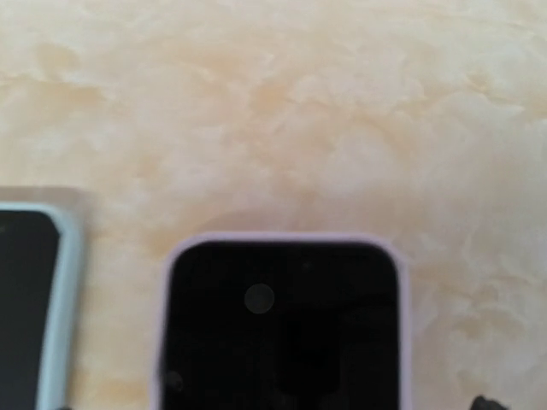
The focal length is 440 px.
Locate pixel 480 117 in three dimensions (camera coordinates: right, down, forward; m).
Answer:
(0.079, -0.033, 0.152)

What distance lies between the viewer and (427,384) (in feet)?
0.414

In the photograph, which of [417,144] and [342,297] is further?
[417,144]

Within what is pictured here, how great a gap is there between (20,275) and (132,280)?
0.126 ft

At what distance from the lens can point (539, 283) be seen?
0.133 meters

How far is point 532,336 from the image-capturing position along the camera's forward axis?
128 millimetres

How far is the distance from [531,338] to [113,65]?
0.187 m

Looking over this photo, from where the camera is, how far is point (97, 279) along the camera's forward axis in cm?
14.3

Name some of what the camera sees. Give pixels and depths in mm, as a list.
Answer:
- light blue case (61,302): 130 mm

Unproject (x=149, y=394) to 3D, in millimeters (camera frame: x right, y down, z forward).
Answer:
(-38, 61, 131)

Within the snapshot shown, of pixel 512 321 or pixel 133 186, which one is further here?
pixel 133 186

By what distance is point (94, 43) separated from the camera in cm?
17.4

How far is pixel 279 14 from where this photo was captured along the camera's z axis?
0.171 metres

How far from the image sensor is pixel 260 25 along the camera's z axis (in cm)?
17.0

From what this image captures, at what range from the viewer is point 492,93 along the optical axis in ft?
0.507

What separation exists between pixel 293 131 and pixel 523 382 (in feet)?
0.380

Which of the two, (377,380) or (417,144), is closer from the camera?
(377,380)

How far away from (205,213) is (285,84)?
2.25 inches
